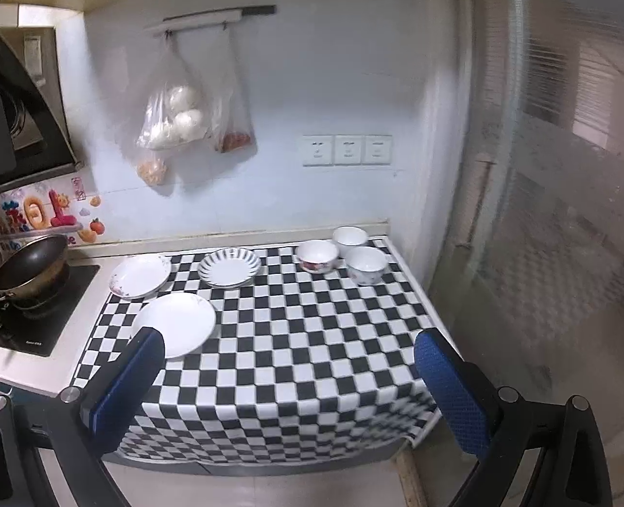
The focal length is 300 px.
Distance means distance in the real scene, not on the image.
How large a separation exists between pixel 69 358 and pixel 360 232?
0.906 m

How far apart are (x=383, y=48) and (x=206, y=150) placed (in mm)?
579

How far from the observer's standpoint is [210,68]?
1.999 ft

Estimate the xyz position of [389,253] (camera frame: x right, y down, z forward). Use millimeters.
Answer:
(247, 2, 931)

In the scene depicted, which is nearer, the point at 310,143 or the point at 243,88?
the point at 243,88

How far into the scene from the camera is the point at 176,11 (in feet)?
1.695

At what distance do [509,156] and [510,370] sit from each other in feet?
1.594

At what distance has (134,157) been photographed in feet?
2.352

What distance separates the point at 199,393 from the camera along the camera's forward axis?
1.689 feet

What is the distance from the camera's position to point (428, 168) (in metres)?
0.751

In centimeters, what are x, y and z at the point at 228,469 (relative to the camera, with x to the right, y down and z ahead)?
(-27.4, 76.6, 82.1)

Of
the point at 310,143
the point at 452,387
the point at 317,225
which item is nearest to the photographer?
the point at 452,387

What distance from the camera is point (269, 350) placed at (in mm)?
619

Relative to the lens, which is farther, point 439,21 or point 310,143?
point 310,143

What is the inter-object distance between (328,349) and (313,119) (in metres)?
0.596

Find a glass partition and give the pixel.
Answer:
[559, 206]

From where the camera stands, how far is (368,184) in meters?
0.913

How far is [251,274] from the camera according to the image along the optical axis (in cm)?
82.3
